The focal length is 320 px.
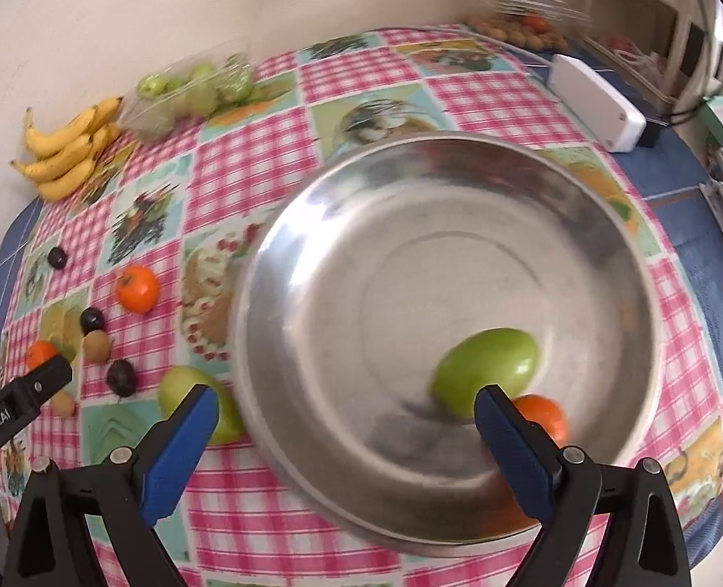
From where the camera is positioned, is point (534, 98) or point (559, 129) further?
point (534, 98)

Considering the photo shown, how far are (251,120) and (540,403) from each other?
0.34 m

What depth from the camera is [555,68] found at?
8.98 inches

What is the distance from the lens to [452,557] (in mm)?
94

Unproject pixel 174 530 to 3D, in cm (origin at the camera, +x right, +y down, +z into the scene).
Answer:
(-11.6, 15.1, 13.5)

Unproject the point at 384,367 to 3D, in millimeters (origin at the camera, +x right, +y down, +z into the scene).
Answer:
(12, 39, 166)

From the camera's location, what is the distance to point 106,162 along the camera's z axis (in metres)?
0.34

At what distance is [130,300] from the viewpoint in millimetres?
185

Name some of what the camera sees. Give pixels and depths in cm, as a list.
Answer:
- green fruit (486, 371): 12.7 cm
- steel bowl (325, 231): 19.7 cm

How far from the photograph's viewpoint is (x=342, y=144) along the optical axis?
0.24 meters

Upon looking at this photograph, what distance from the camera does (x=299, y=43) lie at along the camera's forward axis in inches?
14.08

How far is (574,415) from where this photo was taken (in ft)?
0.44

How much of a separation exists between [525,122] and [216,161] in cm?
29.0

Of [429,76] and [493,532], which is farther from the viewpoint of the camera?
[429,76]

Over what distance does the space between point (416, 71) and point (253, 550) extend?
0.43 meters

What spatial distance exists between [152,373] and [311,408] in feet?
0.41

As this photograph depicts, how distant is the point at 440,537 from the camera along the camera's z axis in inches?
4.00

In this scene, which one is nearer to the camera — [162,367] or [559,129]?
[162,367]
